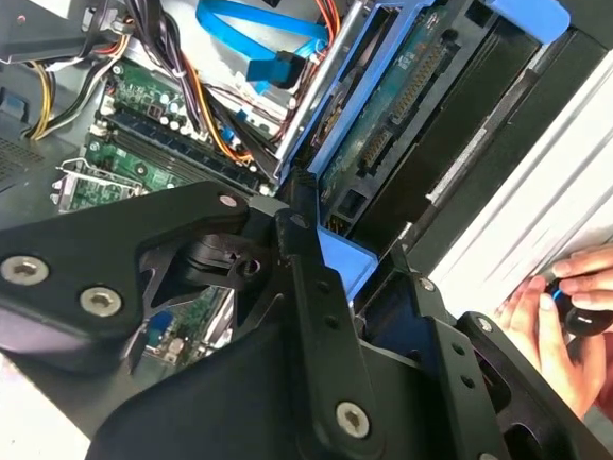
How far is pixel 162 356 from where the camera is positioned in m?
0.44

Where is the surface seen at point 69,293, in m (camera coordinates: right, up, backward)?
(-0.036, -0.010, -0.063)

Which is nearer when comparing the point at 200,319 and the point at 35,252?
the point at 35,252

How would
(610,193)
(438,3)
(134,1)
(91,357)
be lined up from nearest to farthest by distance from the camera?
(91,357)
(438,3)
(134,1)
(610,193)

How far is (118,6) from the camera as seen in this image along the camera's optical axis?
11.49 inches

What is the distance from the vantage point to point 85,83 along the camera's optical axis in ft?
1.14

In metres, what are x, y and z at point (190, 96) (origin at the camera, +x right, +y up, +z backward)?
(-0.081, 0.094, -0.297)

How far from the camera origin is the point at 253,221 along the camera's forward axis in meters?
0.11

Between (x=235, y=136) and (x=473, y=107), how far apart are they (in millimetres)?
243

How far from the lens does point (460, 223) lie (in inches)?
8.56

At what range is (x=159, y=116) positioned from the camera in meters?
0.35

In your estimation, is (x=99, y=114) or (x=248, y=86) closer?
(x=248, y=86)

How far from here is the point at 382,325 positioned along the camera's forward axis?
12.2 cm

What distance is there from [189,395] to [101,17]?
0.28 metres

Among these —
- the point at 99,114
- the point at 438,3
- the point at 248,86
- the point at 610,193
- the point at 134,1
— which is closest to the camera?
the point at 438,3

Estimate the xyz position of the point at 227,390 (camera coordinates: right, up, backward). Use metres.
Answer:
(-0.012, -0.025, -0.065)

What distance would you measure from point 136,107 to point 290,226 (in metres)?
0.30

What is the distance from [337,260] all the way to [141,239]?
0.07m

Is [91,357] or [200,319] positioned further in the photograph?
[200,319]

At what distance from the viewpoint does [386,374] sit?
8.3 cm

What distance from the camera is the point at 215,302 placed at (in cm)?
40.2

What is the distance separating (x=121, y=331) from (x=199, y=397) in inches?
0.60
